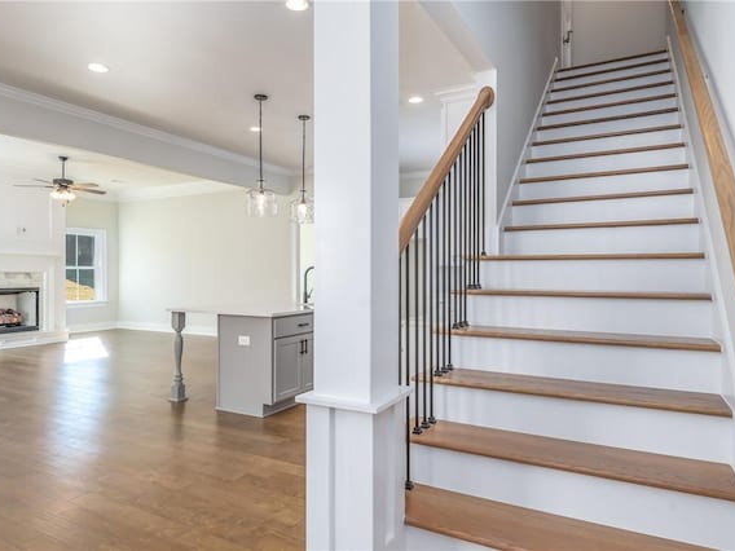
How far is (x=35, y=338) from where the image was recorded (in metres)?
7.88

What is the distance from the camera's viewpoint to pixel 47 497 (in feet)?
8.21

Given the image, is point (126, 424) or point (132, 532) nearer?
point (132, 532)

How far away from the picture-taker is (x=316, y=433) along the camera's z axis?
1.45 metres

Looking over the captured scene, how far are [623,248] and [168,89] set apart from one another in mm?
3984

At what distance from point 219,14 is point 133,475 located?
2.97m

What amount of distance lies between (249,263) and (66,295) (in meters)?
3.89

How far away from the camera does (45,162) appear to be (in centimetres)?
718

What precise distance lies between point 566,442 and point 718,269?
3.20 feet

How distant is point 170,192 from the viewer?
9.37 meters

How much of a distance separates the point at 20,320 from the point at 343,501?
8.80m

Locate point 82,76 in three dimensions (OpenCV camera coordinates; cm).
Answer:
(-245, -170, 399)

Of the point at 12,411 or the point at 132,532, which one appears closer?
the point at 132,532

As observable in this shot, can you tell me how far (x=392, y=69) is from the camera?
1495mm

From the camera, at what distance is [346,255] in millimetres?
1413

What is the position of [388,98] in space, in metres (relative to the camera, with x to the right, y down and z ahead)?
(0.07, -0.55, 1.47)

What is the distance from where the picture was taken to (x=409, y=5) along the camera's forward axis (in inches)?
119

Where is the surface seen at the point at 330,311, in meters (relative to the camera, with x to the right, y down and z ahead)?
(-0.11, 0.11, 1.44)

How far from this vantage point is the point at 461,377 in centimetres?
206

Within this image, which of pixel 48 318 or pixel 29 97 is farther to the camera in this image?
pixel 48 318

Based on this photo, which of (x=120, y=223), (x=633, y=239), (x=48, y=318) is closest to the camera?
(x=633, y=239)

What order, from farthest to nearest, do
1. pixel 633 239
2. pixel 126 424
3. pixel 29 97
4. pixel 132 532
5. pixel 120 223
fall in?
1. pixel 120 223
2. pixel 29 97
3. pixel 126 424
4. pixel 633 239
5. pixel 132 532

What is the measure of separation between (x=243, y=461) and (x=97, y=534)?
97 cm
